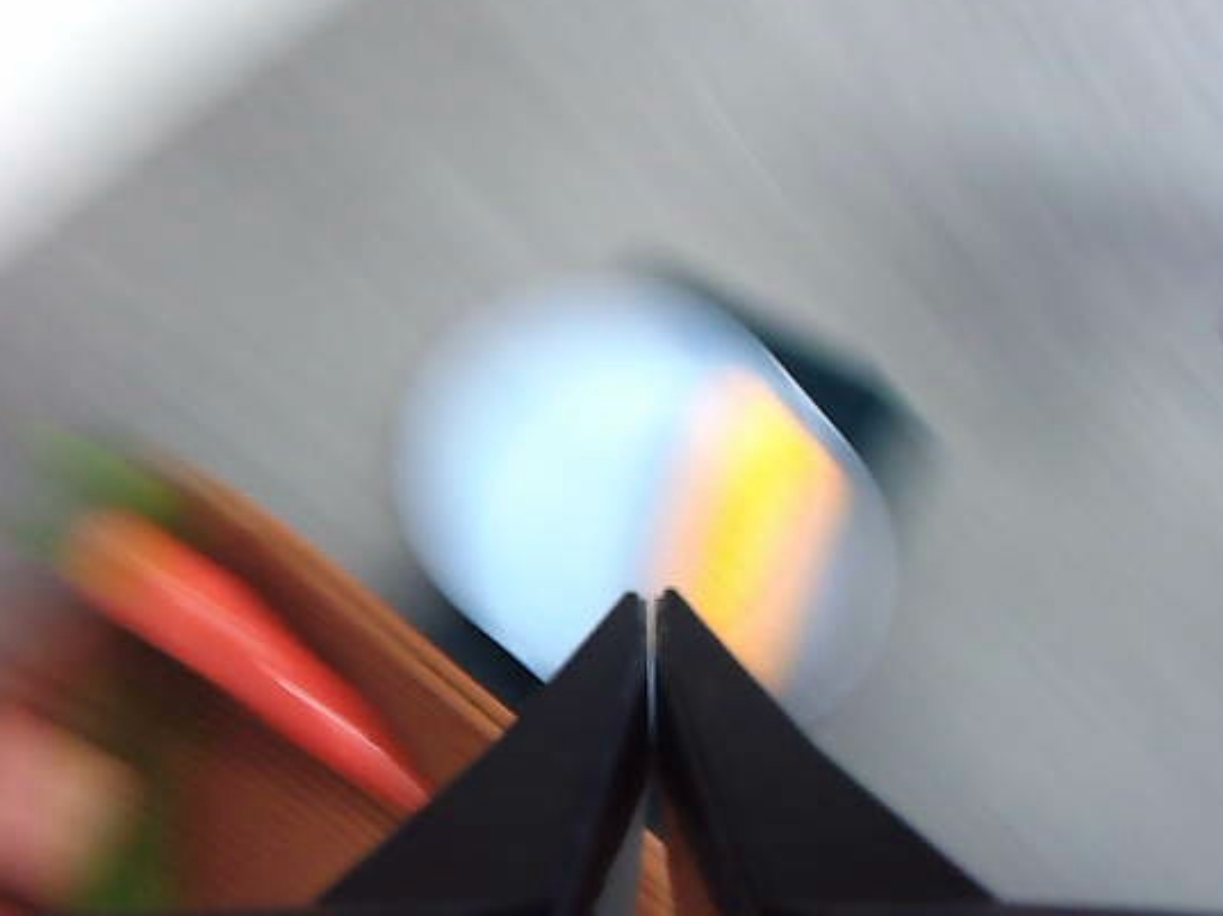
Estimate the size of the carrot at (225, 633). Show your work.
Real size ≈ 16.3 cm
Edges: (68, 527), (402, 752)
Size in pixels = √((402 − 68)² + (752 − 527)²) = 403 px
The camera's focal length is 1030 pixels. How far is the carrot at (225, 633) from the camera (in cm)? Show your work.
Depth = focal length × real size / size in pixels = 1030 × 16.3 / 403 = 41.7 cm
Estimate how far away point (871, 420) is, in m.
0.538
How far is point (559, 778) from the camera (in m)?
0.081
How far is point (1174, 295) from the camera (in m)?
0.593
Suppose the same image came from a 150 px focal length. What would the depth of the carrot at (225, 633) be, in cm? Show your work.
Depth = focal length × real size / size in pixels = 150 × 16.3 / 403 = 6.1 cm
